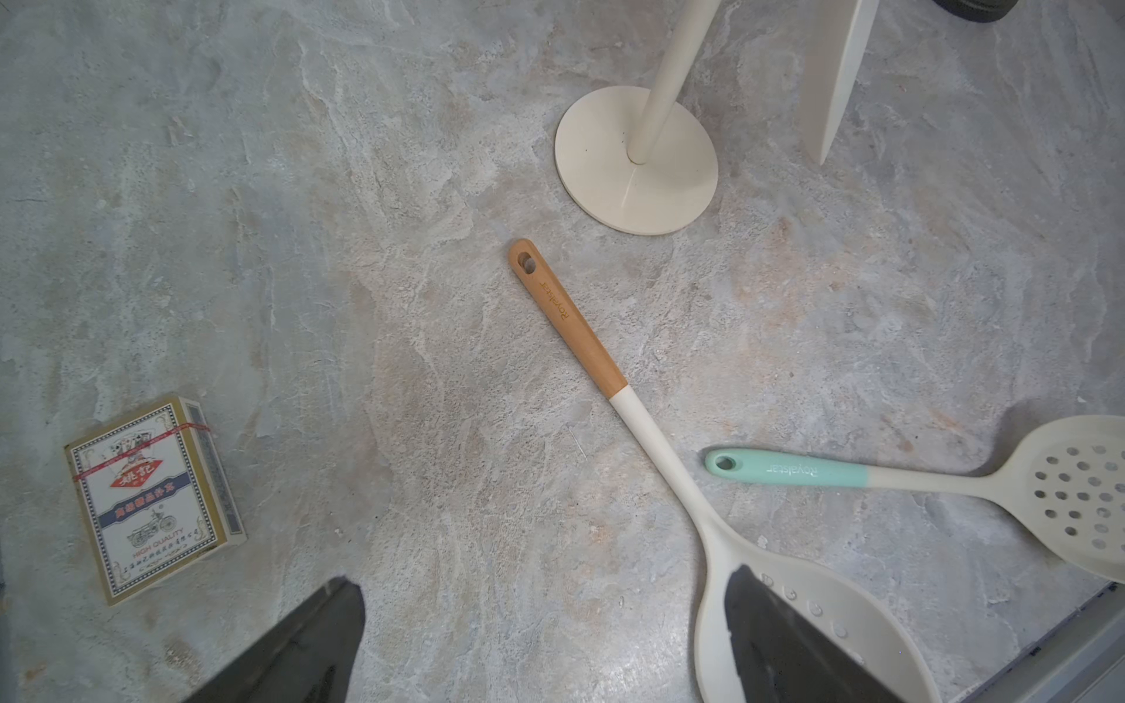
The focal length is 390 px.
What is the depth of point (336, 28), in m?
0.333
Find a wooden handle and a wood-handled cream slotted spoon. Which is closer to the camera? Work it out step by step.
Wooden handle: pixel (525, 259), depth ≈ 28.0 cm
Wood-handled cream slotted spoon: pixel (829, 601), depth ≈ 25.0 cm
Comparison: 25.0 < 28.0
Closer: wood-handled cream slotted spoon
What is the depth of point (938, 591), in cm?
26.4
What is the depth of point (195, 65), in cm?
30.9
